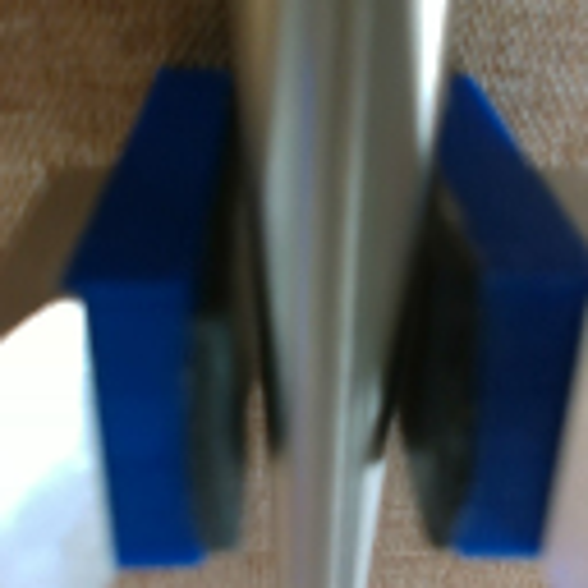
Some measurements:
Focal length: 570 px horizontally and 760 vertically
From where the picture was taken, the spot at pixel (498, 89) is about 3.6 in away.
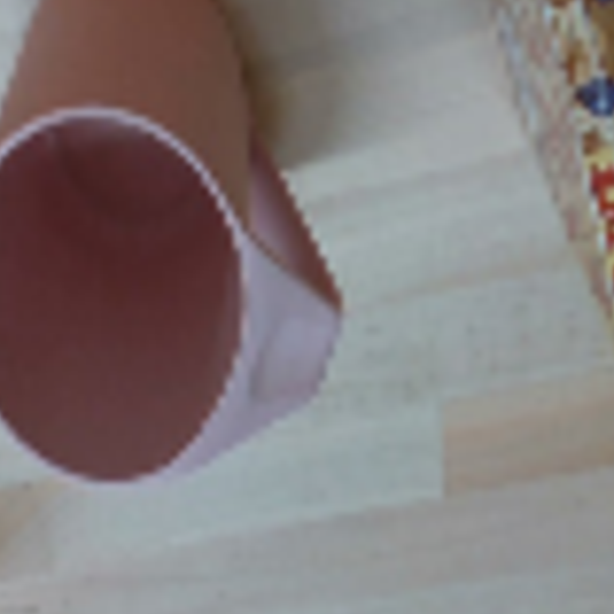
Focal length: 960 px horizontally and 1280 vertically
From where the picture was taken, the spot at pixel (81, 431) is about 9.8 in away.
